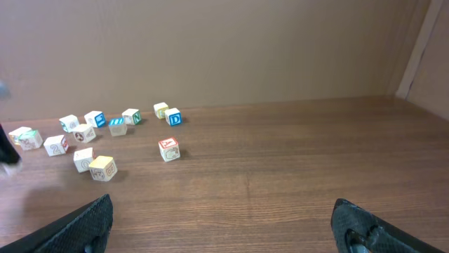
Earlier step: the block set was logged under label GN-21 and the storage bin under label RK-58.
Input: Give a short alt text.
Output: Small blocks scattered on a brown wooden surface
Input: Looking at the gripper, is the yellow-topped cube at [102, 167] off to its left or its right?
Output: Left
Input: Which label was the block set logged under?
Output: GN-21
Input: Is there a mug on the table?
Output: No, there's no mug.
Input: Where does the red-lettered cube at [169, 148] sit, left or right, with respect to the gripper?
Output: Left
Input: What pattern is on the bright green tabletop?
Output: The tabletop isn't green; it's brown with a wood-like grain.
